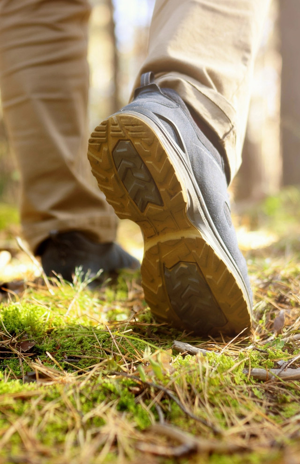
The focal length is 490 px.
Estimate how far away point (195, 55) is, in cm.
57.6
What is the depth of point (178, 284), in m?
0.542
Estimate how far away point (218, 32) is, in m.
0.584
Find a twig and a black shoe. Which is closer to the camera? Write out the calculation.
Twig: pixel (169, 396), depth ≈ 41.2 cm
Black shoe: pixel (175, 211), depth ≈ 51.4 cm
Compare the depths: 41.2 < 51.4
Closer to the camera: twig
